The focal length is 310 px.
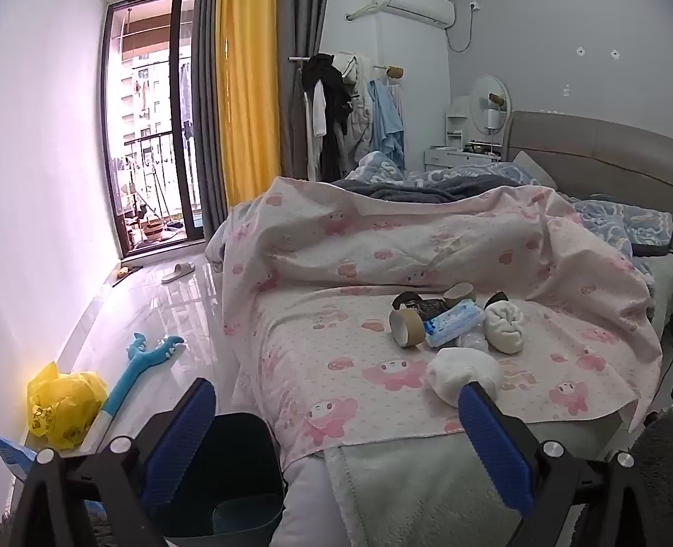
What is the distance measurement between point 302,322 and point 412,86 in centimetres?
264.5

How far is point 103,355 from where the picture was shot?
3.315 feet

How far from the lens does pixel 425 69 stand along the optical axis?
2.271m

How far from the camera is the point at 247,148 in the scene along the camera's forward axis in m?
1.878

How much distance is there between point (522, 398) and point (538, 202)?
420mm

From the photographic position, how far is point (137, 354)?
0.950m

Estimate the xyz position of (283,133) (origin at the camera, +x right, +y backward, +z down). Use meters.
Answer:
(-0.362, -1.959, -0.978)

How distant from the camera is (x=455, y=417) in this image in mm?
247

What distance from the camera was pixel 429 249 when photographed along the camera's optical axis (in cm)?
48.4

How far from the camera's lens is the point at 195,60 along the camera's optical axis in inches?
58.65

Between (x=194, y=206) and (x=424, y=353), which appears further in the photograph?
(x=194, y=206)

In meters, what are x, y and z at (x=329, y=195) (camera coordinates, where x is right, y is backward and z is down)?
(-0.012, -0.539, -0.142)

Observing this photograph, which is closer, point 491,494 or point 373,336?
point 491,494

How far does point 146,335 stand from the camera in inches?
45.72

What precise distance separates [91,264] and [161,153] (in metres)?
1.680

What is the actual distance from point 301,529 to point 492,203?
0.593 m

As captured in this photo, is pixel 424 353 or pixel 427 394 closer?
pixel 427 394

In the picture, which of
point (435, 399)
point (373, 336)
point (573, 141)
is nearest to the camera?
point (435, 399)

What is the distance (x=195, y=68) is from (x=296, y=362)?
6.756 ft

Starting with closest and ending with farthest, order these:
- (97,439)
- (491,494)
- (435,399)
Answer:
(491,494), (435,399), (97,439)

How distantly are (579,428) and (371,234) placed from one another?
1.417 ft

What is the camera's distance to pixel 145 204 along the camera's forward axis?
2.699 m

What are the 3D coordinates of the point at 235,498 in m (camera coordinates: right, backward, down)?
(-0.229, -0.520, 0.498)
